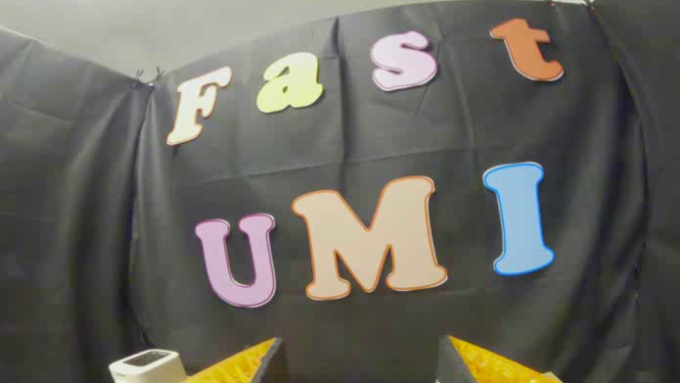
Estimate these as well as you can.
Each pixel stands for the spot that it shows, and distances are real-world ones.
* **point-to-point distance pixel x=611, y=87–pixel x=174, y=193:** 56.1 inches
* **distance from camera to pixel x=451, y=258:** 27.6 inches
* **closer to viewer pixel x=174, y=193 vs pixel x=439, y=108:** Pixel x=439, y=108
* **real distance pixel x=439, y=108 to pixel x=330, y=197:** 15.2 inches
